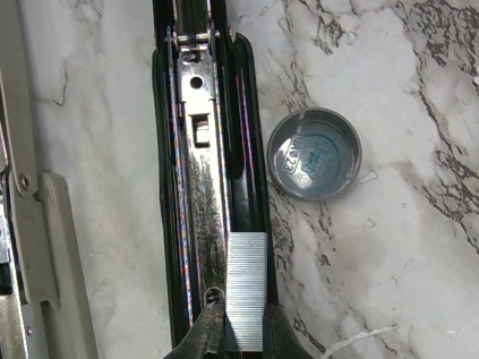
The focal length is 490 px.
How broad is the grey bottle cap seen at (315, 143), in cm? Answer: 3.1cm
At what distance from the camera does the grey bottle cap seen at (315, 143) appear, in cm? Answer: 16.9cm
